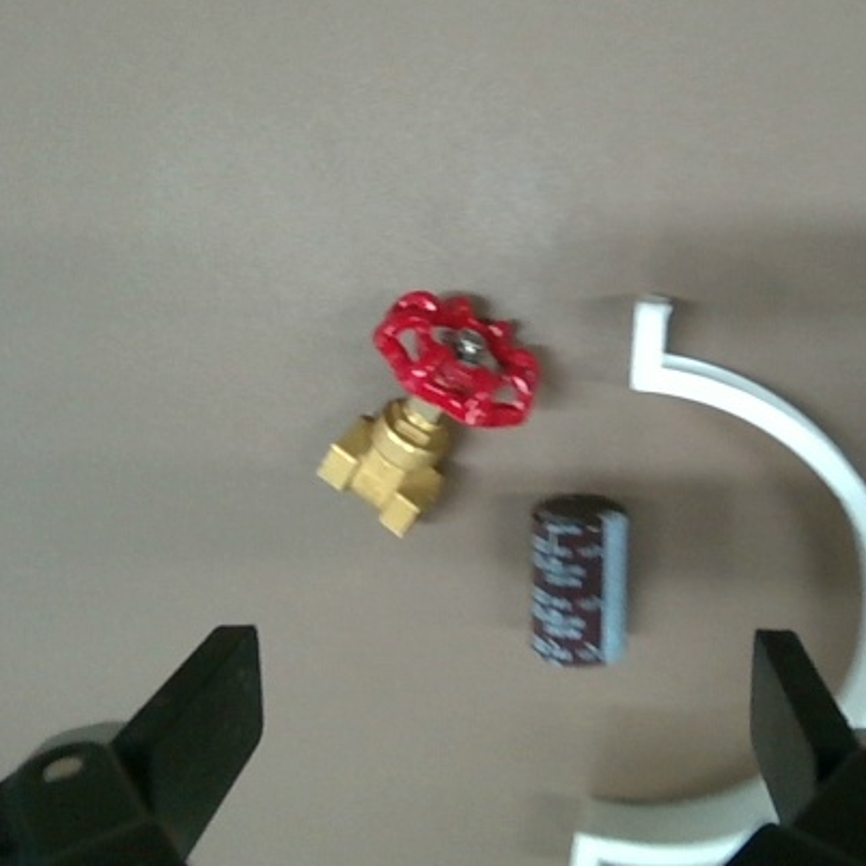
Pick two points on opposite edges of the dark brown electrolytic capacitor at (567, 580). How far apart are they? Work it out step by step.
Actual span: about 2.8 cm
Opposite edges: (532, 580), (624, 582)
Span in the image = sqrt((624 - 532)^2 + (582 - 580)^2) = 92 px
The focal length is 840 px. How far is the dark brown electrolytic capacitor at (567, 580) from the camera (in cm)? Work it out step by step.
Distance = focal length * actual span / span in the image = 840 * 2.8 / 92 = 25.6 cm
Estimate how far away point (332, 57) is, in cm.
26.7
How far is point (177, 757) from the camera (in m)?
0.119
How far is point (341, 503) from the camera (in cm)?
28.7
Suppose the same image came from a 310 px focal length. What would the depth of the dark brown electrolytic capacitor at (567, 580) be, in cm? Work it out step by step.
Distance = focal length * actual span / span in the image = 310 * 2.8 / 92 = 9.4 cm
